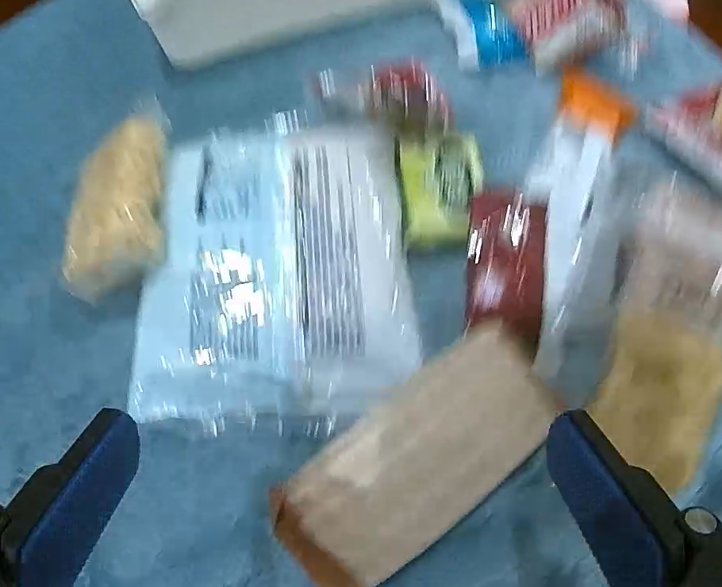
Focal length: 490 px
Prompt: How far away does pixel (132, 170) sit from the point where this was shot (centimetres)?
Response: 24.4 cm.

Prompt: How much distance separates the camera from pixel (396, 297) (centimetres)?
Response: 21.7 cm.

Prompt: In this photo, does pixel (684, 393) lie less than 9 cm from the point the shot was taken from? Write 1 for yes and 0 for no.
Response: 0

